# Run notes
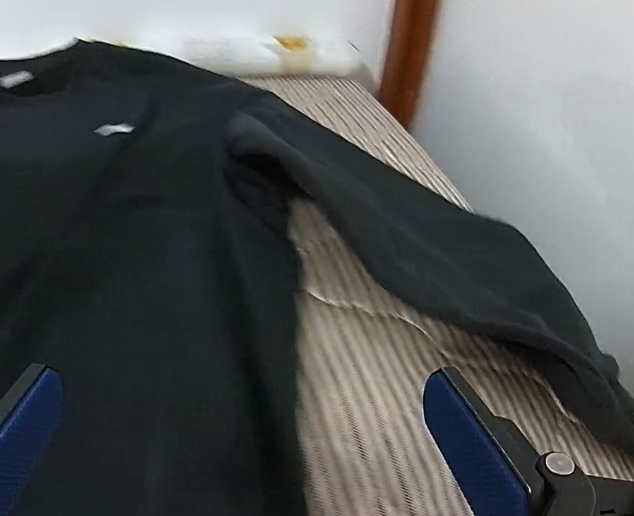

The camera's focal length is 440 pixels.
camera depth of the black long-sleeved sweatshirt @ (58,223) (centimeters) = 28.8
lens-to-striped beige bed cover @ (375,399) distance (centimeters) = 26.5
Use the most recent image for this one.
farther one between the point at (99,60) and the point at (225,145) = point at (99,60)
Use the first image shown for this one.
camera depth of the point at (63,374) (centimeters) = 20.7
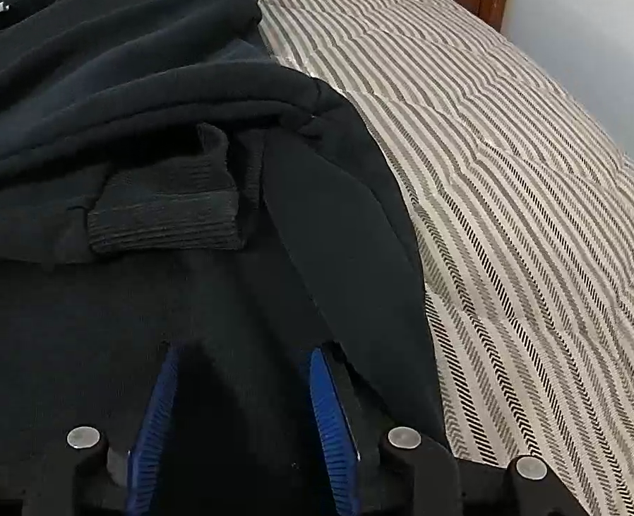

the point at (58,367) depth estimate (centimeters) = 11.6
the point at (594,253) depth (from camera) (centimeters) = 18.3
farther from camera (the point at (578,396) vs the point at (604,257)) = point at (604,257)
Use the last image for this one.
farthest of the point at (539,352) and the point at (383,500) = point at (539,352)
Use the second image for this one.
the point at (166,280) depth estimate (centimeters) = 14.1
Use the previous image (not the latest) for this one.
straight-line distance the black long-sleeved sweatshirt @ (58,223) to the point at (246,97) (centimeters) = 24.9
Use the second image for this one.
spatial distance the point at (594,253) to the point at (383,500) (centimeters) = 17.4
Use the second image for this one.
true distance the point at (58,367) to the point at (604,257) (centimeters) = 23.5
